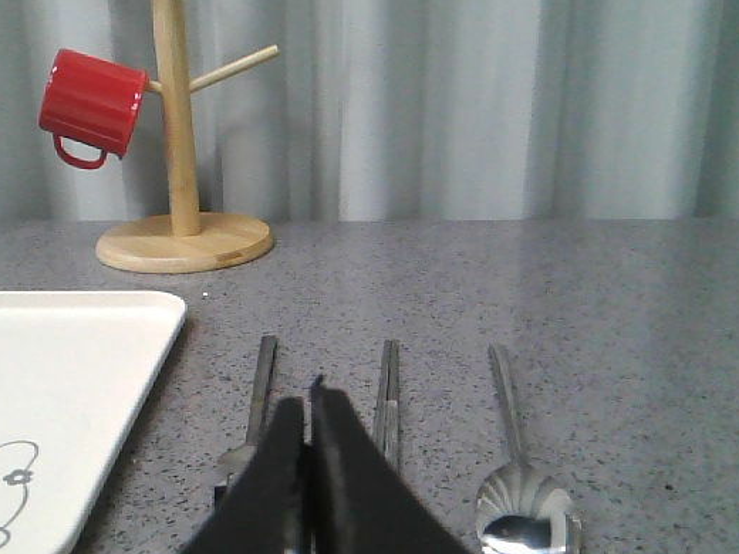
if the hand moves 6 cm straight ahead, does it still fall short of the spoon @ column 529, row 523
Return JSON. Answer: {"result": true}
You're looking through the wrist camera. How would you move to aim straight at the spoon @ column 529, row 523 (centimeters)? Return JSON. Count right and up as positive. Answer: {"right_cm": 7.9, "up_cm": -10.8}
